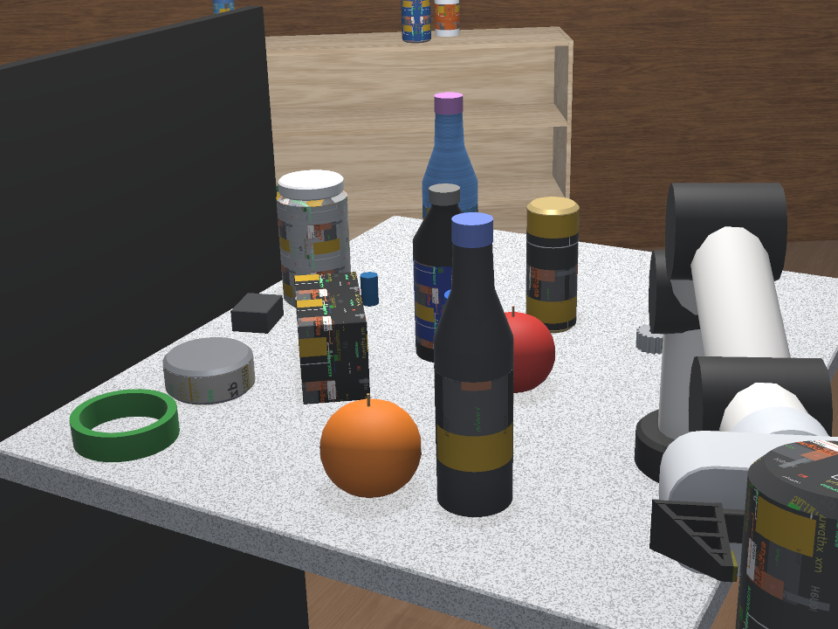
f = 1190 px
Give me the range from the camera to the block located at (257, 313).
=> 4.1 feet.
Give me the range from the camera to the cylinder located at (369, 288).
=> 4.3 feet.
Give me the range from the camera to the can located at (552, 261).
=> 4.0 feet.
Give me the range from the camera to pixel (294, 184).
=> 4.2 feet.
